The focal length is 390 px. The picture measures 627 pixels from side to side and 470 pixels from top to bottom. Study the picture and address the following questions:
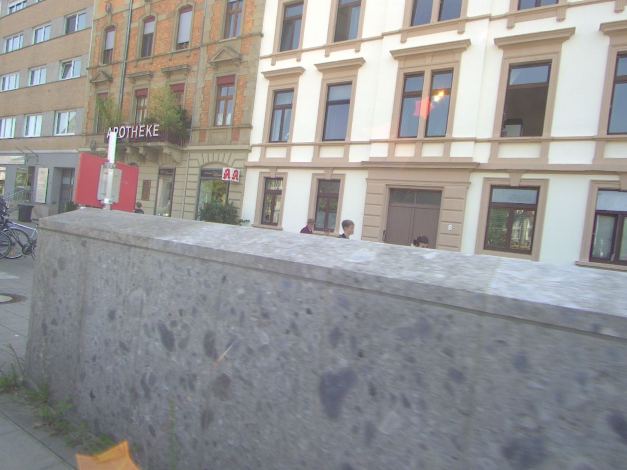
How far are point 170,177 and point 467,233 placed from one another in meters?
13.8

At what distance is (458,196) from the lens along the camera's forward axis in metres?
11.9

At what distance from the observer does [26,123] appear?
27.3 metres

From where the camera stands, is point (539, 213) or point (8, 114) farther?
point (8, 114)

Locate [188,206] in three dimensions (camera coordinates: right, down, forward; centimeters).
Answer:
(-583, -129, 1796)

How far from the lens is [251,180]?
16351mm

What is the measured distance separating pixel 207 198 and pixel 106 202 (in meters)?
15.1

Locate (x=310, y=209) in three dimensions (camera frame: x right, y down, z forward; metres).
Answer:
(-0.13, -0.93, 14.80)

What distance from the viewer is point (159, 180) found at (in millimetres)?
19341

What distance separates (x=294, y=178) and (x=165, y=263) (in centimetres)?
1331

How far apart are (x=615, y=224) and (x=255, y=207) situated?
12.0 meters

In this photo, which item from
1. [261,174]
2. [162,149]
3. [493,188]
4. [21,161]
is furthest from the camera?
[21,161]

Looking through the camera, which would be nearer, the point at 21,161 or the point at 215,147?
the point at 215,147

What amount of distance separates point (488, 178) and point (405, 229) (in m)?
2.95

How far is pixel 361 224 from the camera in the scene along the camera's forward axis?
1375 cm

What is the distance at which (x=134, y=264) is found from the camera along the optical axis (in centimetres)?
226

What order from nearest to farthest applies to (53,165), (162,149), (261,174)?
(261,174) → (162,149) → (53,165)

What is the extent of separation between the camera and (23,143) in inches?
1057

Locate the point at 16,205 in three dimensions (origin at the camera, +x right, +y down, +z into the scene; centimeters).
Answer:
(-2006, -195, 2597)

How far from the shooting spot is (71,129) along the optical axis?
2456 centimetres

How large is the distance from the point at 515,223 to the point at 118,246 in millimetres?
11560

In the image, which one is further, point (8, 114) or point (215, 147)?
point (8, 114)

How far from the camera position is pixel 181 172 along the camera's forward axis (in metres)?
18.5
